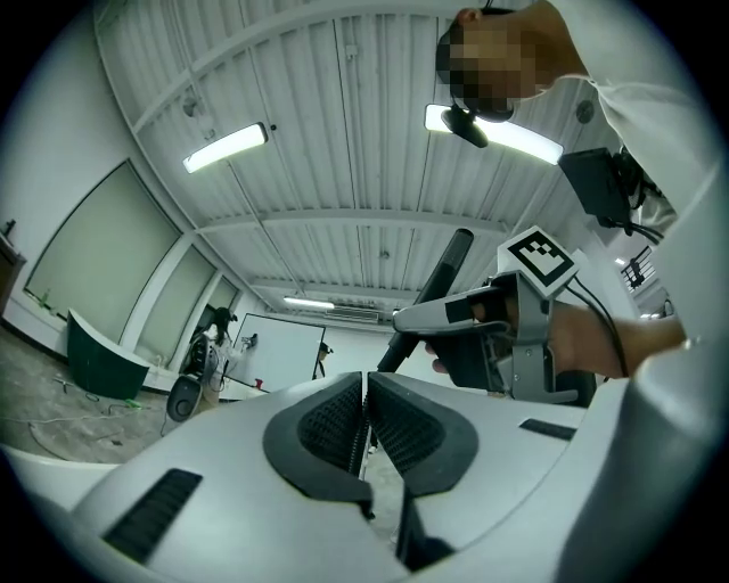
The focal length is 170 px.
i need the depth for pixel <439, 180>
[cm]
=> About 262.5 centimetres from the camera.
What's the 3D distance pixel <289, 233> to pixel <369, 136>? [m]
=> 2.865 metres or so.
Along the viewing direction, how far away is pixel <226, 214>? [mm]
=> Somewhere near 3509 millimetres.
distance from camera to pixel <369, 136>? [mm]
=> 2215 millimetres from the camera.
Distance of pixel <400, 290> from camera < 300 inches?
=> Yes.
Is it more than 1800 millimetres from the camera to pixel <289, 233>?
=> Yes.
